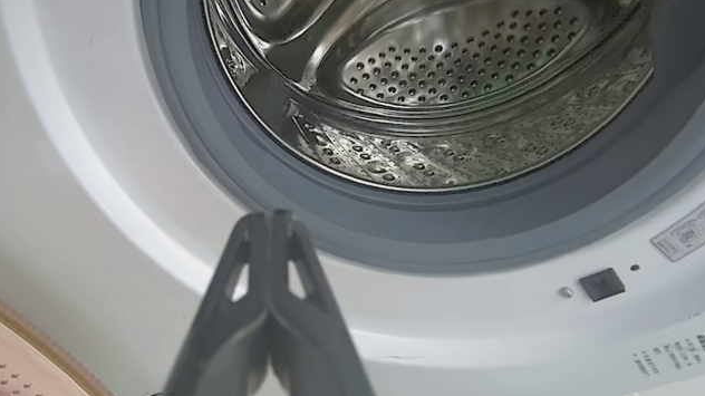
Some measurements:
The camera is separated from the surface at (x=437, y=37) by 28.1 inches.
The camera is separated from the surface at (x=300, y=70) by 29.4 inches.
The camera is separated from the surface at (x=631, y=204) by 14.0 inches.
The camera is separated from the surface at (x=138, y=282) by 16.6 inches.
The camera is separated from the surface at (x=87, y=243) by 15.9 inches.
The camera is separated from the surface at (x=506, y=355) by 16.7 inches.
